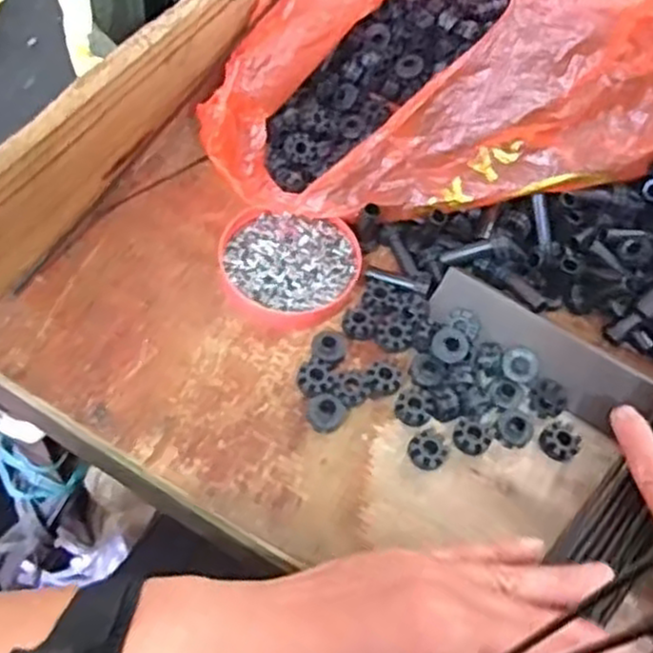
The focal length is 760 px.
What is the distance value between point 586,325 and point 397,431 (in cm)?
14.0

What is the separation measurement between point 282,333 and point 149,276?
8.4cm

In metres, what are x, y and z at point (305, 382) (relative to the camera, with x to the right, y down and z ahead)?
(-0.012, 0.029, 0.405)

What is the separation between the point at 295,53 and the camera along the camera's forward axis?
1.512ft

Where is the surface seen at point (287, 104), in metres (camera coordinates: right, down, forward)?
(-0.026, -0.148, 0.493)

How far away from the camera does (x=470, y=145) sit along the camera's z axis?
0.430 meters

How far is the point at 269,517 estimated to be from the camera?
0.373m

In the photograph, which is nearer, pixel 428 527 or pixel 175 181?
pixel 428 527

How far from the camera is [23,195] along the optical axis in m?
0.378

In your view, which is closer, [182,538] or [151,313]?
[151,313]

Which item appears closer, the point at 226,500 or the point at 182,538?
the point at 226,500

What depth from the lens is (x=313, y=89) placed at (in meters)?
0.502

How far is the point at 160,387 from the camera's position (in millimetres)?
397

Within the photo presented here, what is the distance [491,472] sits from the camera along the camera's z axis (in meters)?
0.404

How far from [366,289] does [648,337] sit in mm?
163

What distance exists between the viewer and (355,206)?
1.463 feet

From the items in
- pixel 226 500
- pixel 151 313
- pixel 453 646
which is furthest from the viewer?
pixel 151 313

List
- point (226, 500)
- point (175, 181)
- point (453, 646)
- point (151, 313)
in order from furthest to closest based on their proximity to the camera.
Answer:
1. point (175, 181)
2. point (151, 313)
3. point (226, 500)
4. point (453, 646)

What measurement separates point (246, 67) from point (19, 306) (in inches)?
7.71

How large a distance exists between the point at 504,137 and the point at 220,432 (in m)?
0.227

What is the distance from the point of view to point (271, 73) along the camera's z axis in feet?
1.510

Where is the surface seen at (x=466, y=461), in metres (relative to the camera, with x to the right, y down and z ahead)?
(0.072, 0.069, 0.405)

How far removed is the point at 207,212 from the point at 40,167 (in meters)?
0.116
